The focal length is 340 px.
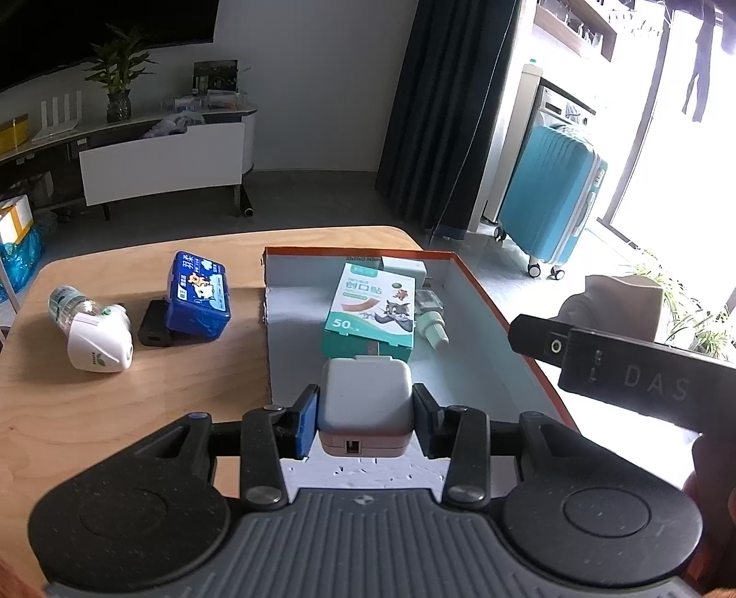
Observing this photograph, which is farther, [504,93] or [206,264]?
[504,93]

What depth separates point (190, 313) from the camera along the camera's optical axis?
0.267m

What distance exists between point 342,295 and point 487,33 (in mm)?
1195

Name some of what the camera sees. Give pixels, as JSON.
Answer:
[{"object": "window", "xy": [689, 137]}]

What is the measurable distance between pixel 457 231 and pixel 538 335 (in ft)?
4.251

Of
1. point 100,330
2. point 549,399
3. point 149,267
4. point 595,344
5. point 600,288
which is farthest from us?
point 149,267

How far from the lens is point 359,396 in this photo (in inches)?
5.13

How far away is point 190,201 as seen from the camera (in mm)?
1294

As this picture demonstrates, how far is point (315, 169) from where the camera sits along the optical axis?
5.202 feet

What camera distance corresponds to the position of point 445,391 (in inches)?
11.61

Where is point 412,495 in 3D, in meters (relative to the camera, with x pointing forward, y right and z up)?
(0.060, 0.009, -0.035)

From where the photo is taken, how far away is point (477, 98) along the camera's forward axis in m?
0.977

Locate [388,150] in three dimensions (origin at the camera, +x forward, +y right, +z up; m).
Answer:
(1.493, 0.103, 0.781)

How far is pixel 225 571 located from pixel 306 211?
144.4 centimetres

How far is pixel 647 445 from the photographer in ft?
2.400

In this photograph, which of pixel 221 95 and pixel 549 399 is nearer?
pixel 549 399

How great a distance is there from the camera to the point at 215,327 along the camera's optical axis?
0.286 meters

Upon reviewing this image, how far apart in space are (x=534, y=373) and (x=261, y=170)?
1.575 m
